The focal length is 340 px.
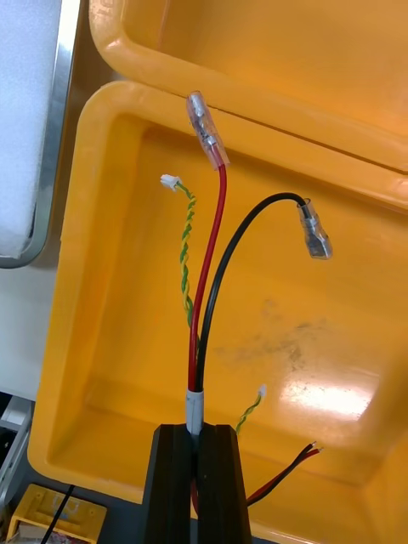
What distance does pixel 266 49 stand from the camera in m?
0.205

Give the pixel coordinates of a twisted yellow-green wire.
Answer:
(185, 254)

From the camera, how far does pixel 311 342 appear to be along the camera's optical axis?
0.927ft

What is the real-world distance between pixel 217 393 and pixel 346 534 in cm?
17.1

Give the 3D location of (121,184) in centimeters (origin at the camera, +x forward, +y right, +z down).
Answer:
(22.3, -5.0, -5.8)

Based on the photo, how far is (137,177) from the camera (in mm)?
241

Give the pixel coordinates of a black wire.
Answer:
[227,256]

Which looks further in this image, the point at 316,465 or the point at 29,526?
the point at 29,526

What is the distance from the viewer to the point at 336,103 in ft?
0.697

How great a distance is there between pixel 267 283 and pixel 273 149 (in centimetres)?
12.2

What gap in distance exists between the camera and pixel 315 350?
0.936 feet

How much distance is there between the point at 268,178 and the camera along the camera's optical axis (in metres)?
0.235

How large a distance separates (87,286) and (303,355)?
18.8 centimetres

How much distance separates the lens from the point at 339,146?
0.544 feet

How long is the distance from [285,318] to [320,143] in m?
0.150

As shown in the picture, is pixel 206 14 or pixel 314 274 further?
pixel 314 274

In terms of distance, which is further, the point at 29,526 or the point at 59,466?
the point at 29,526

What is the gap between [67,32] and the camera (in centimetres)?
18.6

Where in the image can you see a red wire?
(217, 222)

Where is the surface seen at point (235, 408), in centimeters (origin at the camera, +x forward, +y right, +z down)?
(31.6, 3.6, 12.9)
